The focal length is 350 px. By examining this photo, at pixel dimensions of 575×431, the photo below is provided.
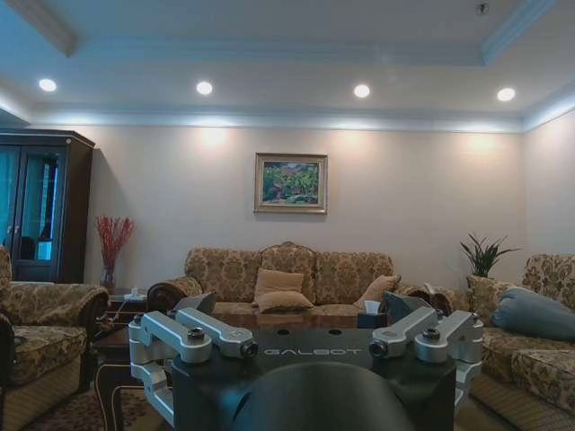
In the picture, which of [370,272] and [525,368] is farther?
[370,272]

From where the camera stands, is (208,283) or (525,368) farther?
(208,283)

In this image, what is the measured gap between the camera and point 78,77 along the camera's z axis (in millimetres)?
3375

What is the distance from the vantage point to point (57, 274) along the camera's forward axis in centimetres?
340.8

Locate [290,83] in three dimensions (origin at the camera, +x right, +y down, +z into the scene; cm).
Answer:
(7.1, -131.2, 344.7)

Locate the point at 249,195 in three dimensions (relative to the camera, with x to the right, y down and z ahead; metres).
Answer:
(-0.378, -0.247, 3.918)

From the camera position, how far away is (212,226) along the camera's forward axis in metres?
3.874

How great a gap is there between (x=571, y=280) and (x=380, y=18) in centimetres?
226.0

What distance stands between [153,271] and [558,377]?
11.369 feet

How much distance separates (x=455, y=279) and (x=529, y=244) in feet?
2.982

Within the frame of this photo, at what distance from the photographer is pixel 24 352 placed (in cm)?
169.1

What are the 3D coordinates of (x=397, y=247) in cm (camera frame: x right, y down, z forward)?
(125.0, 32.8, 385.1)

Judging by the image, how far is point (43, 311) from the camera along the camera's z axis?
88.15 inches

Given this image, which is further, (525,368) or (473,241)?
(473,241)

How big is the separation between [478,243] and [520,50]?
6.036 ft

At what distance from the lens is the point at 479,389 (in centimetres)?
214.1

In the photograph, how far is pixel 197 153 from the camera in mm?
3969

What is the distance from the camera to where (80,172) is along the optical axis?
12.155 ft

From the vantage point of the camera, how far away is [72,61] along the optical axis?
10.145 feet

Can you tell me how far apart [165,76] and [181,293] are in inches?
80.83

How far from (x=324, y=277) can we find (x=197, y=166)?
1.866 metres
